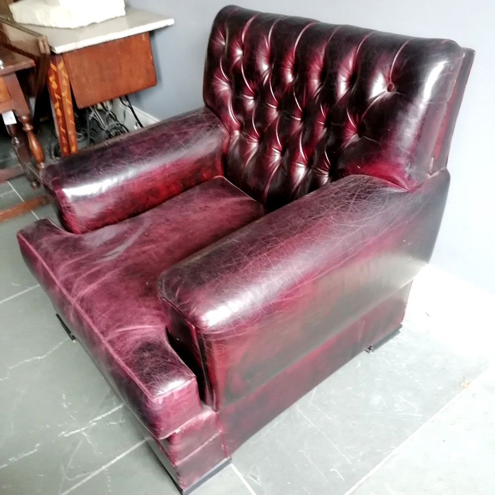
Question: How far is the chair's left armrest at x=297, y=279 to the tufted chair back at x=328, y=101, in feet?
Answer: A string stretched from the chair's left armrest at x=297, y=279 to the tufted chair back at x=328, y=101 would measure 1.7 ft.

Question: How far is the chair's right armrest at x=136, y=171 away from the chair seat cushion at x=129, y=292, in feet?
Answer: The vector from the chair's right armrest at x=136, y=171 to the chair seat cushion at x=129, y=292 has a length of 1.3 ft.

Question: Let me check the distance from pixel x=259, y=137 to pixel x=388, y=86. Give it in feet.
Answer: Measured in 3D, the distance from pixel x=259, y=137 to pixel x=388, y=86 is 1.6 ft.

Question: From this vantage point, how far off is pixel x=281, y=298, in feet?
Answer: Seen from the camera, pixel x=281, y=298 lies at a depth of 4.8 ft.

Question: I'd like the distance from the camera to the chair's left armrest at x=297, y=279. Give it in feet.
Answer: From the lens, the chair's left armrest at x=297, y=279 is about 4.8 ft away.

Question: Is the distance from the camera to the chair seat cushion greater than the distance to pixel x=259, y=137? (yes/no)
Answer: No

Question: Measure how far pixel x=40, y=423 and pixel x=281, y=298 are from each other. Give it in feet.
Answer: The distance separating pixel x=40, y=423 and pixel x=281, y=298 is roughly 2.8 ft.

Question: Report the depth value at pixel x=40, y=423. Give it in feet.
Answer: Pixel x=40, y=423 is at a depth of 6.3 ft.

